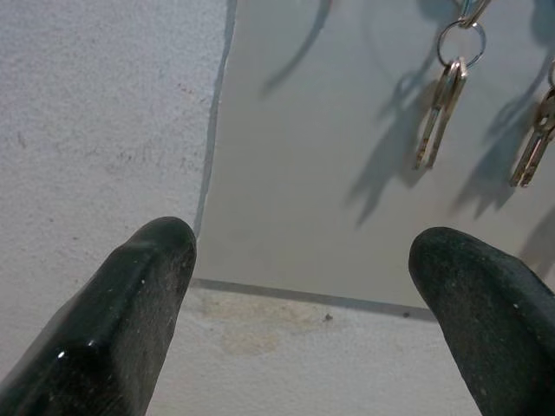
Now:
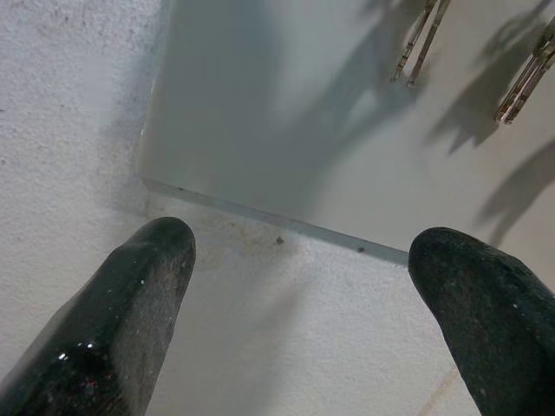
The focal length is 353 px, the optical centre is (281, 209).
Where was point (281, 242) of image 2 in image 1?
[330, 318]
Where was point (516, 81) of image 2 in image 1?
[524, 152]
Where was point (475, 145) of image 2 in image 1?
[497, 208]
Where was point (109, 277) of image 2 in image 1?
on the gripper
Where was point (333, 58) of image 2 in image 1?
[359, 156]
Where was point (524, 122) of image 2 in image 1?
[538, 183]
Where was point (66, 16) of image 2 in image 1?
[129, 155]
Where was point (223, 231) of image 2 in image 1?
[275, 316]
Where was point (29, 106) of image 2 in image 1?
[99, 231]
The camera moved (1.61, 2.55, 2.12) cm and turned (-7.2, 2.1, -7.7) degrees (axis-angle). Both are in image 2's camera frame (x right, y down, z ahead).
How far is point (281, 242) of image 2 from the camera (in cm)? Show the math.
Match in image 1: (330, 318)
Lens distortion: small
With the camera's turn undone = (330, 318) rotated by (7.2, -2.1, 7.7) degrees = (304, 275)
Disparity in y = 275 - 242 = 33 px
Pixels from centre = 275 - 209 = 66 px
Depth = (focal length * move down - pixels from centre * move ahead) / disparity = (353 * 2.55 - 66 * 2.12) / 33 = (900.15 - 139.92) / 33 = 760.23 / 33 = 23.0 cm
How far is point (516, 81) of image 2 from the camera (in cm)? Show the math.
Match in image 1: (524, 152)
Lens distortion: small
With the camera's turn undone = (524, 152) rotated by (7.2, -2.1, 7.7) degrees = (519, 140)
Disparity in y = 140 - 81 = 59 px
Pixels from centre = 140 - 209 = -69 px
Depth = (focal length * move down - pixels from centre * move ahead) / disparity = (353 * 2.55 - (-69) * 2.12) / 59 = (900.15 - (-146.28)) / 59 = 1046.43 / 59 = 17.7 cm
